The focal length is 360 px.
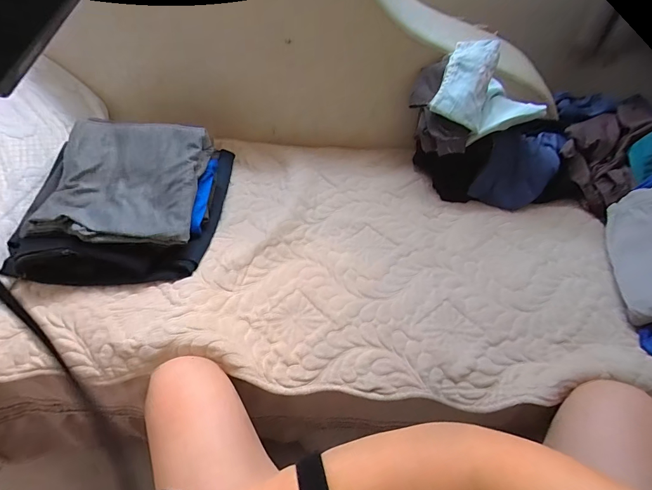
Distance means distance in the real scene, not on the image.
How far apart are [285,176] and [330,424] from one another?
51.4 cm

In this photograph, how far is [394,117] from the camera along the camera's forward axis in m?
0.84

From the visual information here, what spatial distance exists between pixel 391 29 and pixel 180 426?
82.5cm

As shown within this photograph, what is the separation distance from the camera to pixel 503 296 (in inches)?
24.62

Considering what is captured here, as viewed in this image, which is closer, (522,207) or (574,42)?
(522,207)

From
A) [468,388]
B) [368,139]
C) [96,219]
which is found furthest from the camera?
[368,139]

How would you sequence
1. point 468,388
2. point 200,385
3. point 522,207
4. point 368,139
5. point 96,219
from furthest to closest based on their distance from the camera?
point 368,139, point 522,207, point 96,219, point 468,388, point 200,385

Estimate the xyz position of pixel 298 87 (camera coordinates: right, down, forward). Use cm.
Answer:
(-6.6, -37.4, 85.4)

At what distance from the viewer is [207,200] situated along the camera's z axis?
670 mm

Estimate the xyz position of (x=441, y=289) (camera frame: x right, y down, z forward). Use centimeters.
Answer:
(20.0, 7.8, 62.5)

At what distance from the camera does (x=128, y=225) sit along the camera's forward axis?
23.67 inches

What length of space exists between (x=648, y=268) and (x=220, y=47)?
36.74 inches

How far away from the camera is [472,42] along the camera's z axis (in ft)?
2.42

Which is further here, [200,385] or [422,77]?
[422,77]

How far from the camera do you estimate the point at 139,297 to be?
58.8 cm

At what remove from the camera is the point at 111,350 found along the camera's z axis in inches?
21.30

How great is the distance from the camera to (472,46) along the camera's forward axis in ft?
2.39

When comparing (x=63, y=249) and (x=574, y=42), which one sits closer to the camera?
(x=63, y=249)

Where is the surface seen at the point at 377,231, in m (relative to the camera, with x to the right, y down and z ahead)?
(0.102, -0.027, 0.717)

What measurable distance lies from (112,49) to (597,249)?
3.490 feet

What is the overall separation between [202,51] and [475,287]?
75.3 cm

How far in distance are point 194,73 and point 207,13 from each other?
125 millimetres

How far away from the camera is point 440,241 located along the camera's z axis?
0.70 m
